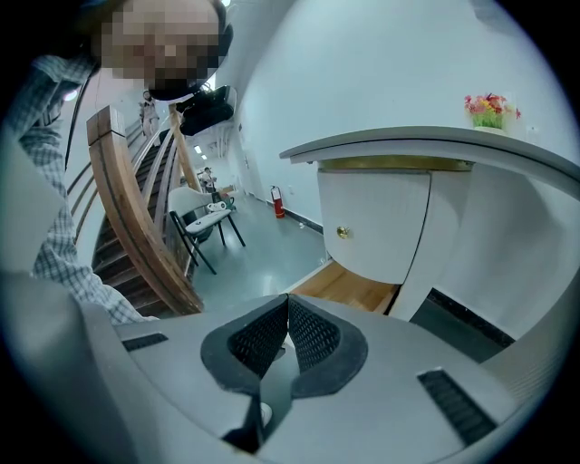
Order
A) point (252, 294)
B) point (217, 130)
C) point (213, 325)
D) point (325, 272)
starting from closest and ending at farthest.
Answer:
point (213, 325) < point (325, 272) < point (252, 294) < point (217, 130)

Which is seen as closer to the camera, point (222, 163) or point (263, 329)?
point (263, 329)

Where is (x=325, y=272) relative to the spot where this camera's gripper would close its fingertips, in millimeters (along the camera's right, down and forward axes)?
(122, 89, 328)

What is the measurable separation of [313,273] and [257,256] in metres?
1.04

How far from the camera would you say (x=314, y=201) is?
1.39 meters

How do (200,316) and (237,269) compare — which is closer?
(200,316)

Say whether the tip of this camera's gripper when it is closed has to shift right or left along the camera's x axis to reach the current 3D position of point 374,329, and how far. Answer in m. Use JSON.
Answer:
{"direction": "right", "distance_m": 0.050}

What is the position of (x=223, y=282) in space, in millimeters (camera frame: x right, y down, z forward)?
(-584, 456, 1071)

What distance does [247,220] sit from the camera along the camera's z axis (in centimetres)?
236.0

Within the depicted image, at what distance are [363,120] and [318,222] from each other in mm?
1049

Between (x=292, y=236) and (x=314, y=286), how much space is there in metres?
1.21

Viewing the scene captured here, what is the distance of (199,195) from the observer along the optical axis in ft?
4.55

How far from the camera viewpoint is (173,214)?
3.183 ft

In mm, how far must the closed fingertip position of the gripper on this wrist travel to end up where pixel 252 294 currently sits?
980

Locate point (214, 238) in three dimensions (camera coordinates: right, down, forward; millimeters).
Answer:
(-1151, 140, 1898)

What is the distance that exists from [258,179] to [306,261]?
7.913ft

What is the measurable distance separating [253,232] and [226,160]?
3739mm

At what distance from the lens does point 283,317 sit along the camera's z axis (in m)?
0.09

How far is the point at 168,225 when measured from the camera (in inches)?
40.98

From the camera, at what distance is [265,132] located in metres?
1.75

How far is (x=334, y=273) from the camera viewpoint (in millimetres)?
457

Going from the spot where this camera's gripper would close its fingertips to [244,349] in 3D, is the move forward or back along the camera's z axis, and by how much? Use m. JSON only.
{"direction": "back", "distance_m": 0.050}

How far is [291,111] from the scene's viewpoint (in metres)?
1.08

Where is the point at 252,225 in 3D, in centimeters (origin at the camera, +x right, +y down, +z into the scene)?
(-61.6, -6.9, 213.4)

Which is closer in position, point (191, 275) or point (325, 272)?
point (325, 272)

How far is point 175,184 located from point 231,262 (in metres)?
1.45

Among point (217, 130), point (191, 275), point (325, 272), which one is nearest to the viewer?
point (325, 272)
